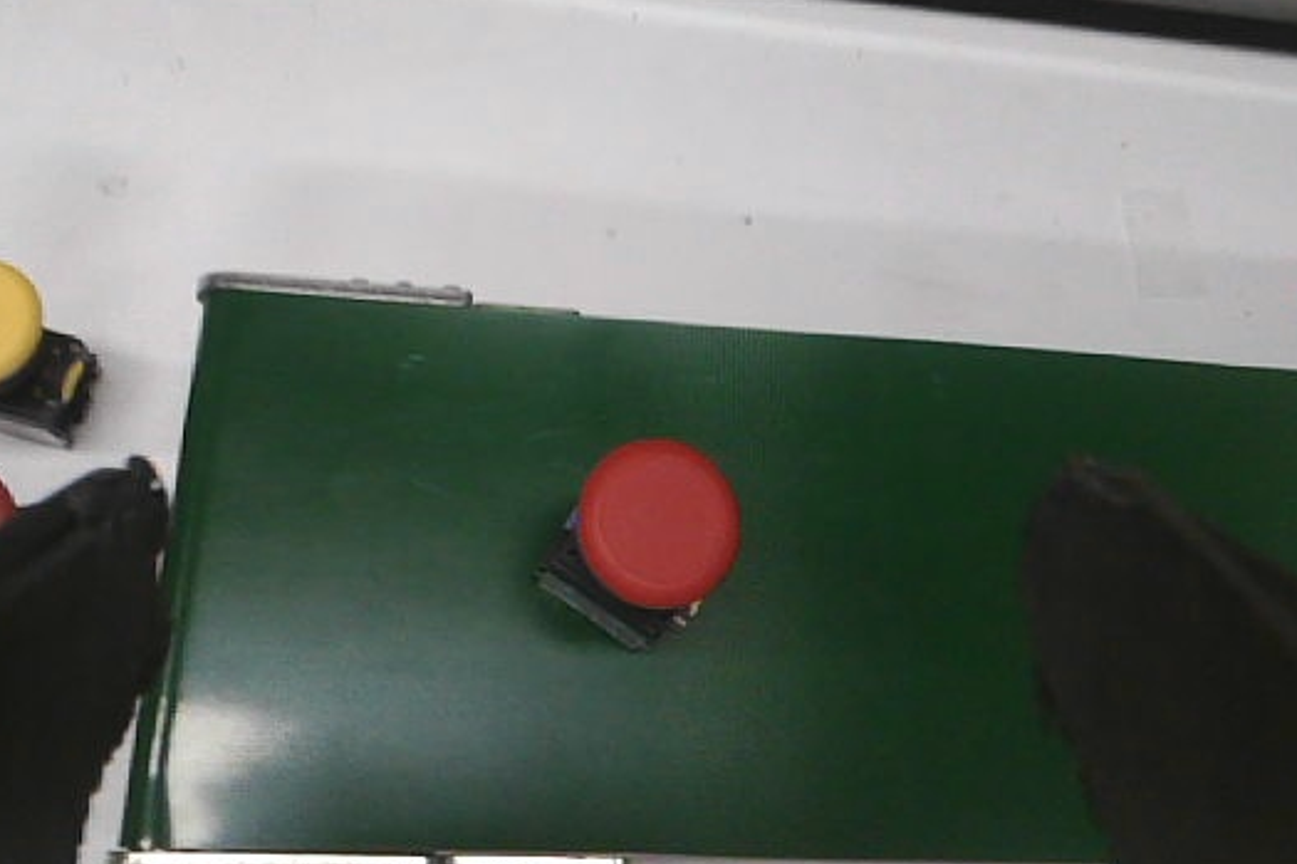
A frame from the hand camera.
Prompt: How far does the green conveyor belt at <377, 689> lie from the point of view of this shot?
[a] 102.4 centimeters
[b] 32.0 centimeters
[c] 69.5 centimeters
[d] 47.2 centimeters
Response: [b]

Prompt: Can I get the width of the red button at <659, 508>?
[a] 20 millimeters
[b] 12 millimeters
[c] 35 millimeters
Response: [c]

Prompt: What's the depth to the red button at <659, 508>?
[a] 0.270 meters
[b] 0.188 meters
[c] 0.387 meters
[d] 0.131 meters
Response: [a]

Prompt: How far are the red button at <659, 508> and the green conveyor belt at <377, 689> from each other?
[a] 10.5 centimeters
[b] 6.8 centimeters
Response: [a]

